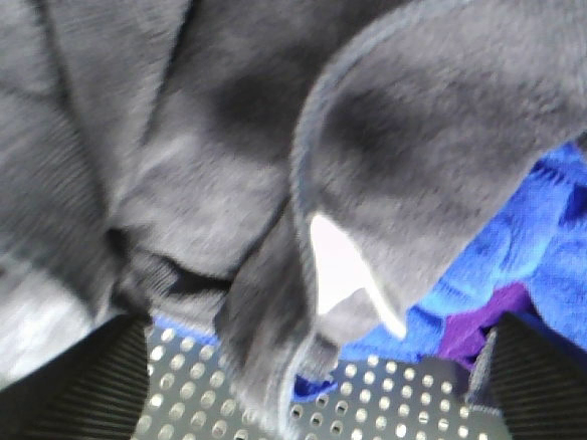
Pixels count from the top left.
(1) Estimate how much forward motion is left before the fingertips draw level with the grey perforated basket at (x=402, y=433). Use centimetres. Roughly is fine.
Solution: Still 9 centimetres.
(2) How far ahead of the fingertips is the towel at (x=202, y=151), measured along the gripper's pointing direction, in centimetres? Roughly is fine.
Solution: Roughly 5 centimetres.
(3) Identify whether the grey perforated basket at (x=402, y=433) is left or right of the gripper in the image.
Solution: It's right for the grey perforated basket at (x=402, y=433).
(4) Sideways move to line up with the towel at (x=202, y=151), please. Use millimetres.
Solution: 35 millimetres left or so.
